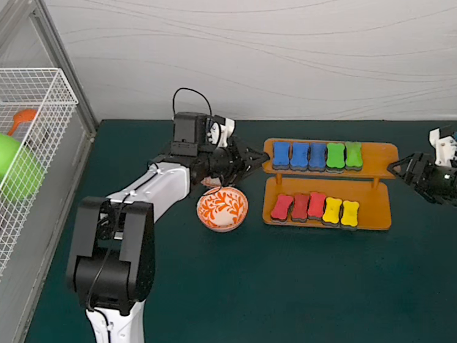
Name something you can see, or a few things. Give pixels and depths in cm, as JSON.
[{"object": "orange item in basket", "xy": [21, 116], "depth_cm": 78.8}]
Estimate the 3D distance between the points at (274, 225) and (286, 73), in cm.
38.9
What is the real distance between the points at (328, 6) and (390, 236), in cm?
53.6
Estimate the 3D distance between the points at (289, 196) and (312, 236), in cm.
11.1
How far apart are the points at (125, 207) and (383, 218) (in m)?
0.626
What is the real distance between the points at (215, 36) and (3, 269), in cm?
67.2
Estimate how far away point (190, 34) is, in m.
1.060
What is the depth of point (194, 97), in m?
0.876
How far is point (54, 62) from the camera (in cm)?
107.4
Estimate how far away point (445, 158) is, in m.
0.875
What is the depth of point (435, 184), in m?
0.838
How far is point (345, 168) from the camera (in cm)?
93.9
